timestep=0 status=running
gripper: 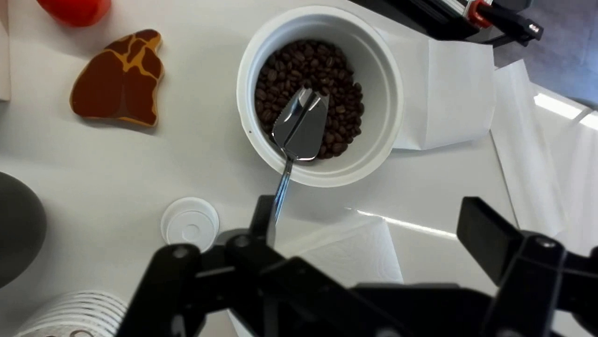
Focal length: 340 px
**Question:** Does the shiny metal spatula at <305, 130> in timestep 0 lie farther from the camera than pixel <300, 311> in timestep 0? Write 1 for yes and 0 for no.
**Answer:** 1

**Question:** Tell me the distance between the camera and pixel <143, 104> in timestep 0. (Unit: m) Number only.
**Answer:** 0.287

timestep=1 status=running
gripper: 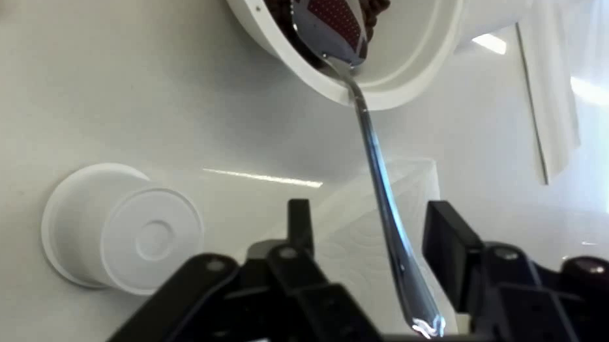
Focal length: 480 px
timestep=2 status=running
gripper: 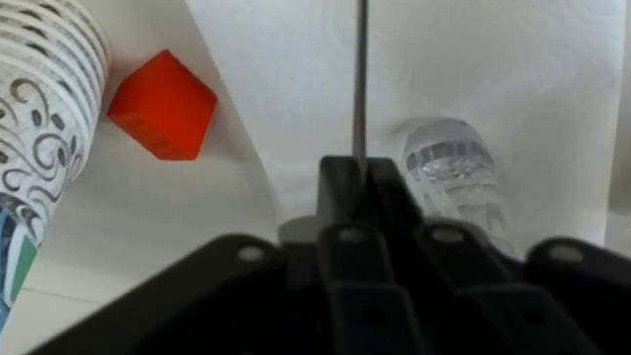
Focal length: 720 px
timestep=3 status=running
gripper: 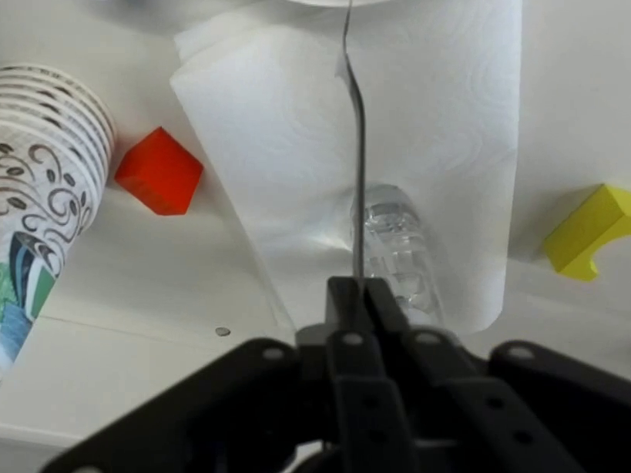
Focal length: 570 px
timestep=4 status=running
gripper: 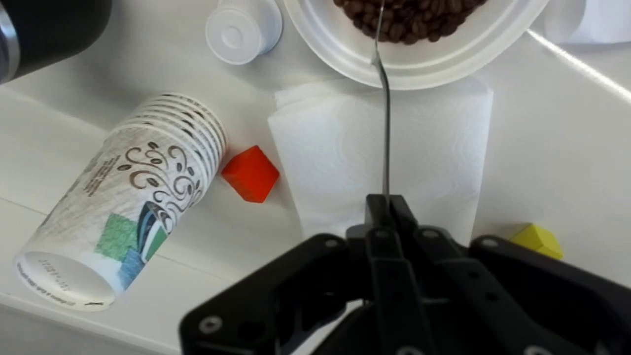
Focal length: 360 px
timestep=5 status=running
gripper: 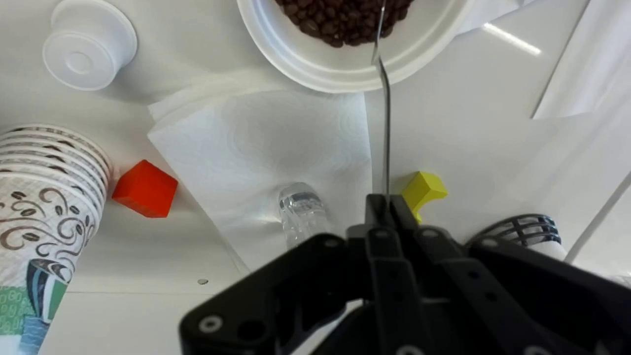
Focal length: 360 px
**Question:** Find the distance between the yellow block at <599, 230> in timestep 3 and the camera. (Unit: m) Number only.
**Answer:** 0.390

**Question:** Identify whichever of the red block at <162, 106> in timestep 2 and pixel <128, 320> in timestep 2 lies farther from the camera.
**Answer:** red block at <162, 106> in timestep 2

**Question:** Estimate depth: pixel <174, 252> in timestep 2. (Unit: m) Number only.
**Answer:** 0.462

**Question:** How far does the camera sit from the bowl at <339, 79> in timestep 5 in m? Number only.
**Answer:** 0.278

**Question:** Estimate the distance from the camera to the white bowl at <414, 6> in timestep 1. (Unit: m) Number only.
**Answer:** 0.261

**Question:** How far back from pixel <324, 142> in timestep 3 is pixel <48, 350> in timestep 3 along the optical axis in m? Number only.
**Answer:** 0.122

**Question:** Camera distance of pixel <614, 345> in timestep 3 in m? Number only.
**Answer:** 0.534

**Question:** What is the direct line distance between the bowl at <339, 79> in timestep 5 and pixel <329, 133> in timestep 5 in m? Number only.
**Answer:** 0.060

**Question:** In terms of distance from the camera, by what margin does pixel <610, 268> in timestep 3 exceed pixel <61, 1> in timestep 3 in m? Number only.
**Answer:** 0.172

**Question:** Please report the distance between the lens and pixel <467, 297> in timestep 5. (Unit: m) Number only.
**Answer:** 0.088

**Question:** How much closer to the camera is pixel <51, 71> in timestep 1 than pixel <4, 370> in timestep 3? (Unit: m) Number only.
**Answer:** 0.055

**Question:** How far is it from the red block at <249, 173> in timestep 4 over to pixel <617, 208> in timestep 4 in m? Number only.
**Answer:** 0.349

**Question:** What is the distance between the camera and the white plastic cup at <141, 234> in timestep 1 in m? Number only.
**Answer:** 0.155

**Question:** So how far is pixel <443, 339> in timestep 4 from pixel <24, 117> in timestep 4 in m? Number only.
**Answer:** 0.439

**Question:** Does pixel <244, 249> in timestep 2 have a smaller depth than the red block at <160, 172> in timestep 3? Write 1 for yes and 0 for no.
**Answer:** 1

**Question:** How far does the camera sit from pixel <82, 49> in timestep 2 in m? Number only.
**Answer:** 0.314

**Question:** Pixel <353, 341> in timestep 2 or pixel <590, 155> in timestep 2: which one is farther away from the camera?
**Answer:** pixel <590, 155> in timestep 2

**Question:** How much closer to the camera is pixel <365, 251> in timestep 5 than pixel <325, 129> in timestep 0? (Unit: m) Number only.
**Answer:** 0.216

